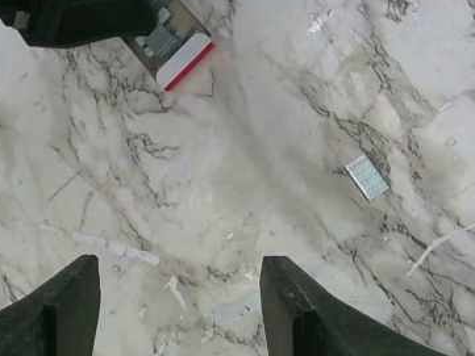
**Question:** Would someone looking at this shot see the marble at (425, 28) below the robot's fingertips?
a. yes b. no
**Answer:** b

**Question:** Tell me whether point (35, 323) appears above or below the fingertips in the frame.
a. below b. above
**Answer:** a

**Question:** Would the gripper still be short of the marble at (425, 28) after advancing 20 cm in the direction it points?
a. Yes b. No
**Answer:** b

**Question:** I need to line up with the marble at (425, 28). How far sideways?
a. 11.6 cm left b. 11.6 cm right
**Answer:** b

